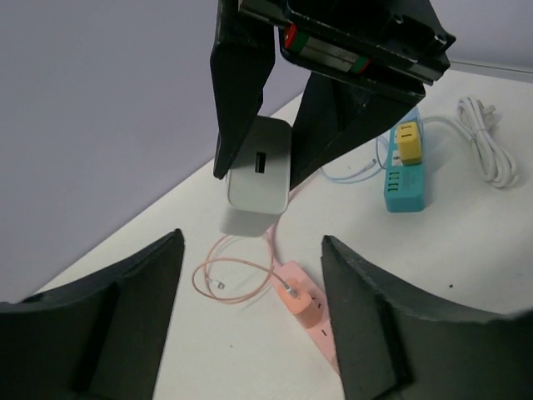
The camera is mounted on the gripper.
Q1. Is the teal USB charger closer to the left or right edge of the photo?
A1. Right

Q2. Exchanging the brown two-pin plug at pixel <302, 307> with the teal USB charger, does the brown two-pin plug at pixel <302, 307> travel toward the image's right or left side?
A2. Right

